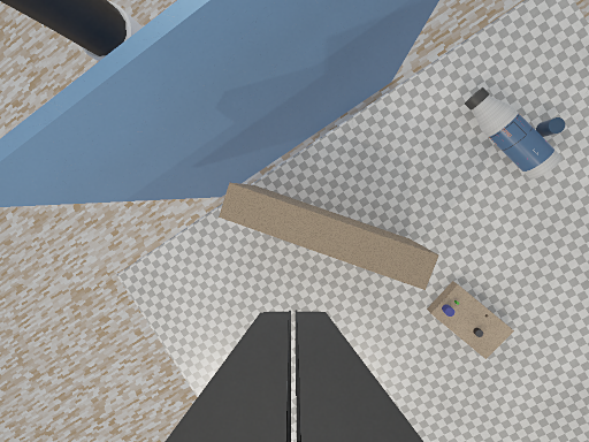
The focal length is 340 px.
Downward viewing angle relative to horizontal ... 83°
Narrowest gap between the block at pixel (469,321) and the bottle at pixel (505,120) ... 18.2cm
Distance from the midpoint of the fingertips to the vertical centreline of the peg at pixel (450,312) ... 23.6cm
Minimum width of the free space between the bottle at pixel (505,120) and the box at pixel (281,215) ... 17.8cm
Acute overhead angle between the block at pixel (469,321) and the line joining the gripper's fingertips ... 40°
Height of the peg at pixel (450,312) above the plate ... 1.5cm
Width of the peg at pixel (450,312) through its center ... 1.4cm
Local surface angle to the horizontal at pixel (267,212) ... 0°
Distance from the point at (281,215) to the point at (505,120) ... 33.2cm
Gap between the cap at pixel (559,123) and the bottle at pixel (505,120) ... 1.3cm
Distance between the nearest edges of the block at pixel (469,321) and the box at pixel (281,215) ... 7.7cm
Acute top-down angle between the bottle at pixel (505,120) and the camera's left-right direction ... 45°
